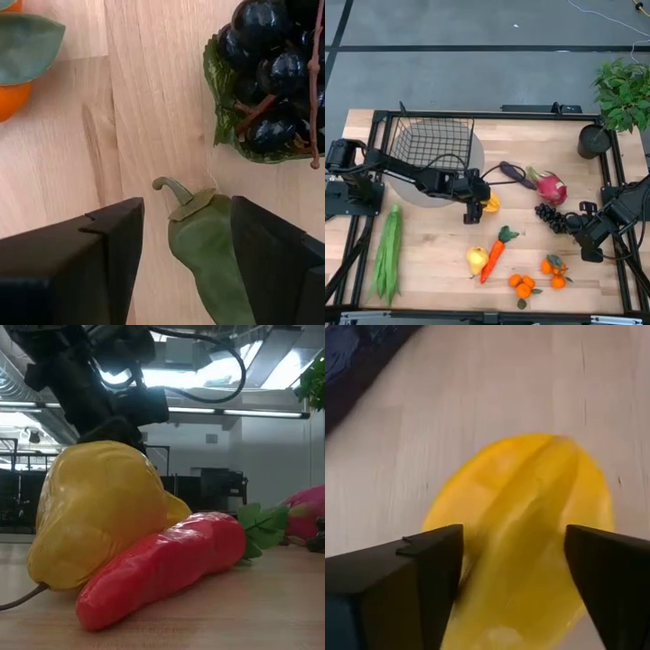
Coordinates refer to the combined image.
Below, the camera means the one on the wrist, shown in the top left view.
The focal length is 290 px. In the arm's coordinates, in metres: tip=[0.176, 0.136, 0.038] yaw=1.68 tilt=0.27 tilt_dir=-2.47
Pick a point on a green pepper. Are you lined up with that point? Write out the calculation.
Green pepper: pixel (211, 257)
Where the gripper would land: (189, 189)
Offset right in the image ~ 0.011 m
Offset up in the image ~ -0.026 m
Image right, in the arm's axes = (cos(yaw), sin(yaw)) = (cos(1.68), sin(1.68)) = (-0.109, 0.994)
Image up, in the arm's axes = (-sin(yaw), cos(yaw)) = (-0.994, -0.109)
Move = offset right * image right + offset up * image up = 0.011 * (-0.109, 0.994) + (-0.026) * (-0.994, -0.109) = (0.025, 0.014) m
New position = tip + move = (0.176, 0.136) + (0.025, 0.014) = (0.201, 0.150) m
Distance to move = sqrt(0.025**2 + 0.014**2) = 0.029 m
Lined up (within 0.02 m)? 0.029 >= 0.02, so no
